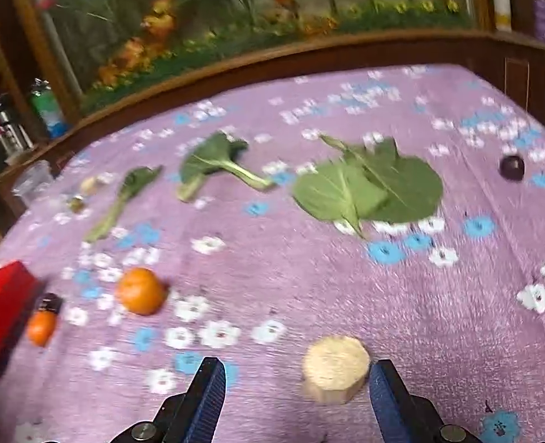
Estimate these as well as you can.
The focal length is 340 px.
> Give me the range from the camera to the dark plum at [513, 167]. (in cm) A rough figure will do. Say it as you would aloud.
Twenty-five centimetres.
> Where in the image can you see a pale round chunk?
[336, 364]
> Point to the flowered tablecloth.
[466, 309]
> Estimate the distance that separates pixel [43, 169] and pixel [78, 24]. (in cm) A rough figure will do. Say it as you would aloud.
One hundred nineteen centimetres.
